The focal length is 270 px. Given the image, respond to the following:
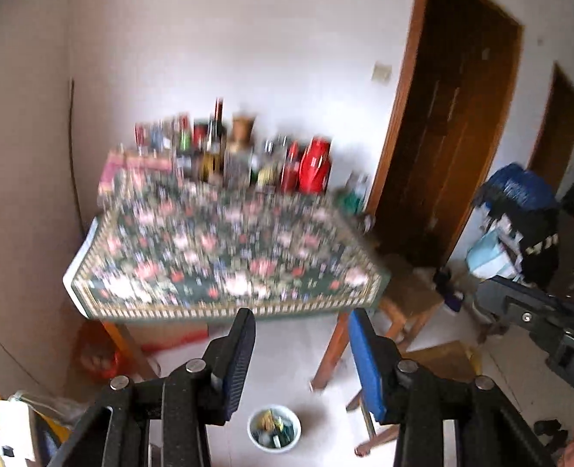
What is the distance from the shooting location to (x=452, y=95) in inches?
57.59

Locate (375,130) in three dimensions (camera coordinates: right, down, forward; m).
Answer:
(0.419, -0.504, 1.167)

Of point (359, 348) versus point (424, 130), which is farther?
point (424, 130)

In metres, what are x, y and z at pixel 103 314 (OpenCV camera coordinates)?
(-0.447, 0.184, 0.506)

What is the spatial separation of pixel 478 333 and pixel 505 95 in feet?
5.12

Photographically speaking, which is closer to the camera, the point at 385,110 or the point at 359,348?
the point at 359,348

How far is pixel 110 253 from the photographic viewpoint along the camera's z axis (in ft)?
1.78

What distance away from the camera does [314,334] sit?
1266 millimetres

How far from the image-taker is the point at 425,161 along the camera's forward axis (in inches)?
71.90

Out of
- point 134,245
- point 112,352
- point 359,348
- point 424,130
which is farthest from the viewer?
point 424,130

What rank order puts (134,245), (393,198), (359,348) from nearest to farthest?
(359,348) → (134,245) → (393,198)

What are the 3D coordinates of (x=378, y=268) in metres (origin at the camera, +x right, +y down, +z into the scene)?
(0.220, 0.083, 0.610)

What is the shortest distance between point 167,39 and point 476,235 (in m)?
2.17

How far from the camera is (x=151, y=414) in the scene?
0.06 m

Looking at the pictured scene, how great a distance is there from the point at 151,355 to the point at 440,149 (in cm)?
224.4

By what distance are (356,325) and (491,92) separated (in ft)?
6.35

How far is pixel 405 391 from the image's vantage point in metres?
0.06

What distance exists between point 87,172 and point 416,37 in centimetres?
167.1

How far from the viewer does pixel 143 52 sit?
0.79 m

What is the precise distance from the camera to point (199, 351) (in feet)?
3.63

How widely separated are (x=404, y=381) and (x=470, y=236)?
2.02m

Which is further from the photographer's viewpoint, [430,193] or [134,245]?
[430,193]

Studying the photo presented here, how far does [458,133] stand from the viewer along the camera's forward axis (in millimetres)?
1502
